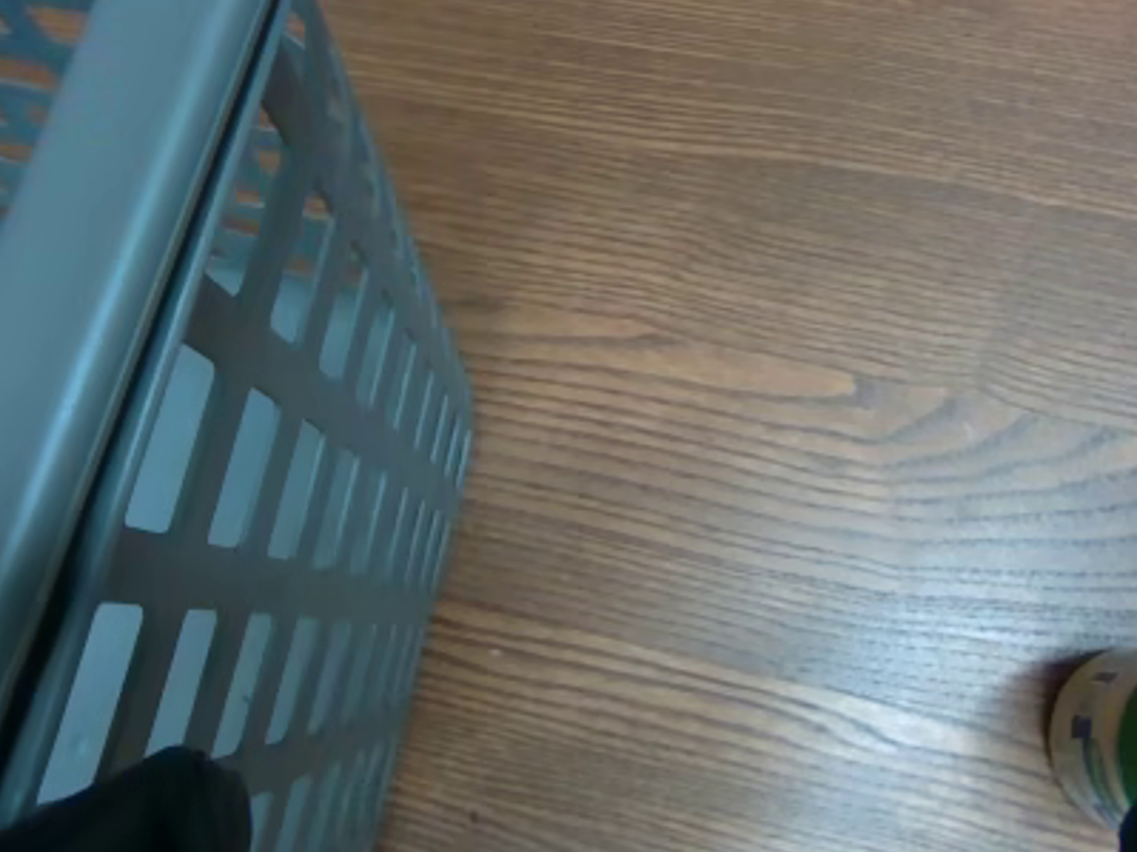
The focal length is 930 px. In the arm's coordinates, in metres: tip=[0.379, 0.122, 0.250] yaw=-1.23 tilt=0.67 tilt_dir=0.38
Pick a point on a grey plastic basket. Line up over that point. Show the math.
Grey plastic basket: at (21, 608)
Where the gripper would land: (690, 714)
Gap right in the picture ≈ -0.059 m
Gap up in the picture ≈ 0.019 m
Picture right, in the arm's axes = (cos(yaw), sin(yaw)) = (cos(-1.23), sin(-1.23)) = (0.334, -0.942)
Picture up, in the arm's axes = (-sin(yaw), cos(yaw)) = (0.942, 0.334)
Move = gap right × picture right + gap up × picture up = -0.059 × (0.334, -0.942) + 0.019 × (0.942, 0.334) = (-0.002, 0.062) m
Target = tip + move = (0.379, 0.122) + (-0.002, 0.062) = (0.377, 0.184) m
Length of the move = √((-0.002)² + 0.062²) = 0.062 m
Lined up to begin with (within 0.02 m)? 0.062 ≥ 0.02, so no
